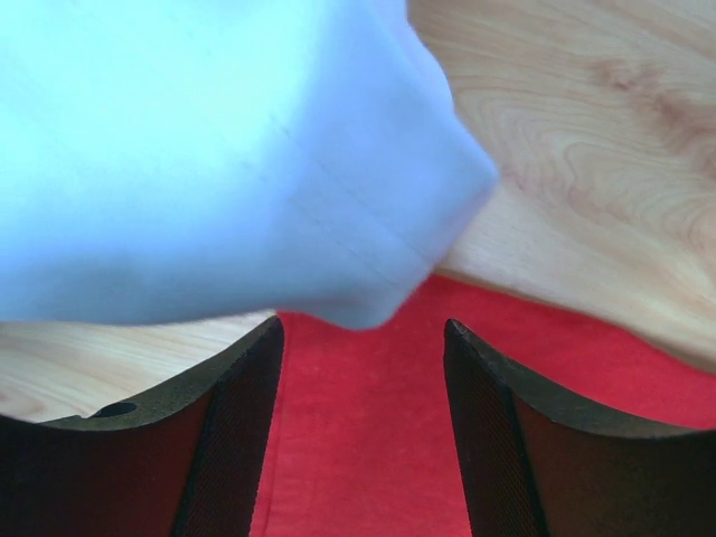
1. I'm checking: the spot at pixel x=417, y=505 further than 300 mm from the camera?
no
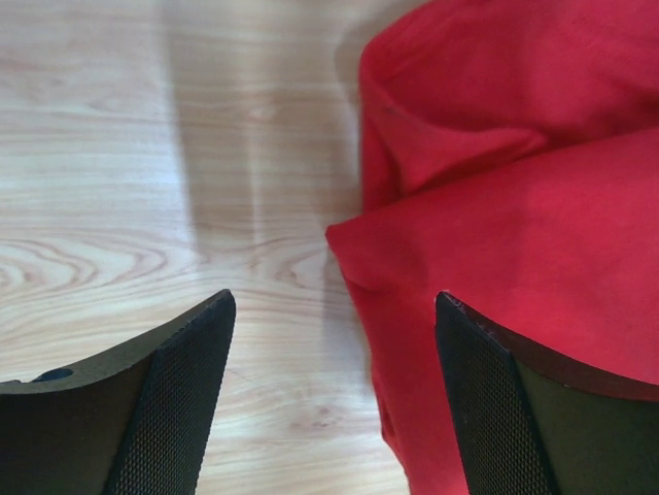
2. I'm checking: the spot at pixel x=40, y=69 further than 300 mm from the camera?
no
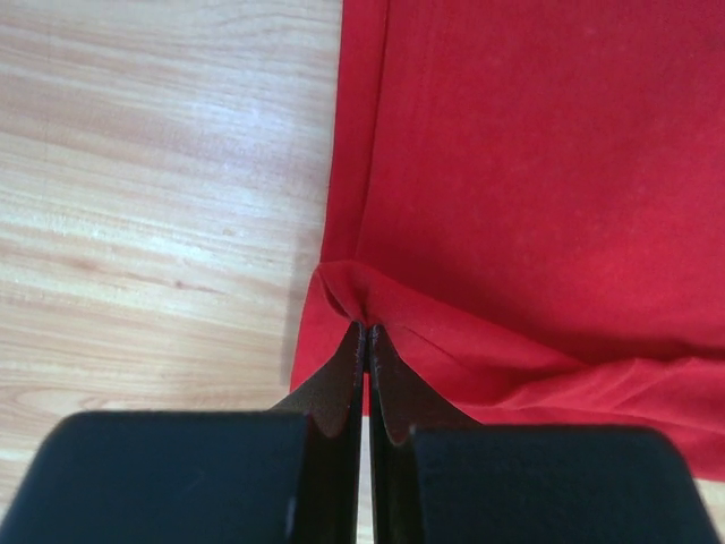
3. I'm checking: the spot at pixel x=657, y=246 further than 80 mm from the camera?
yes
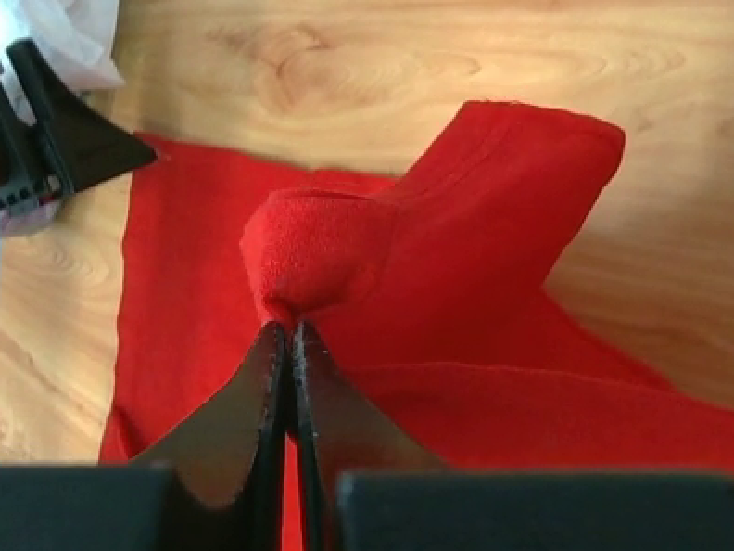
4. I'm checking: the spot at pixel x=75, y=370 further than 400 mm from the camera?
yes
